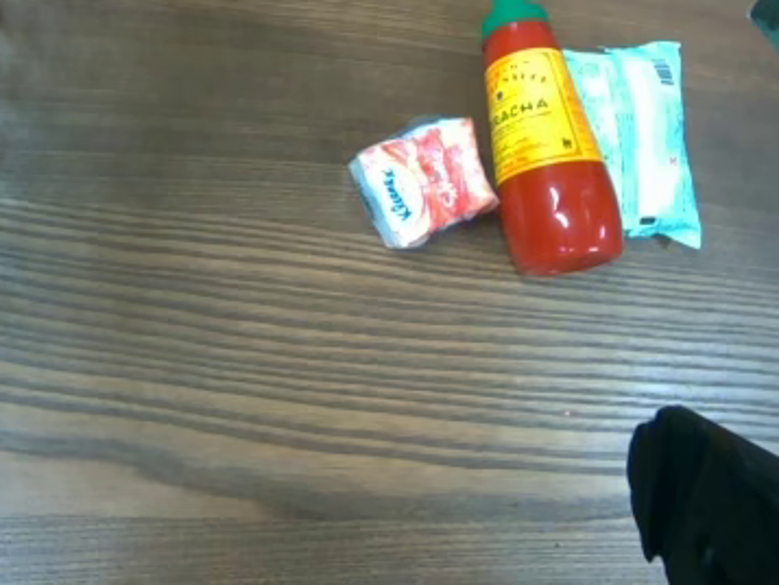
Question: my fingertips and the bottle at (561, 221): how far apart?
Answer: 29.4 cm

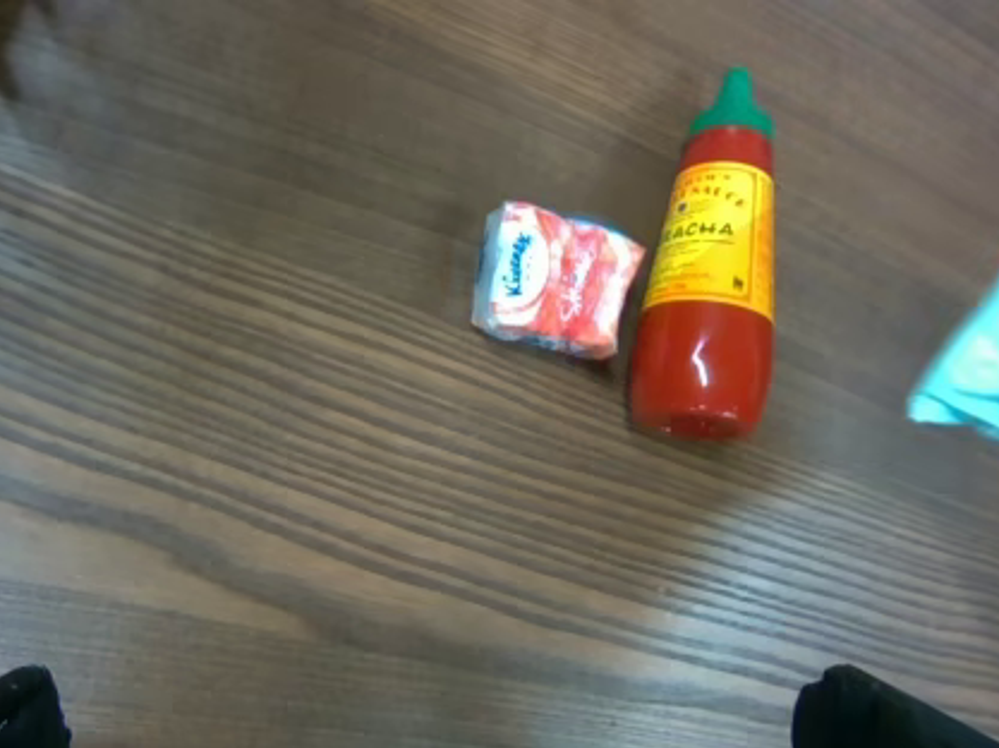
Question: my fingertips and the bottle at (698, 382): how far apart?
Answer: 27.1 cm

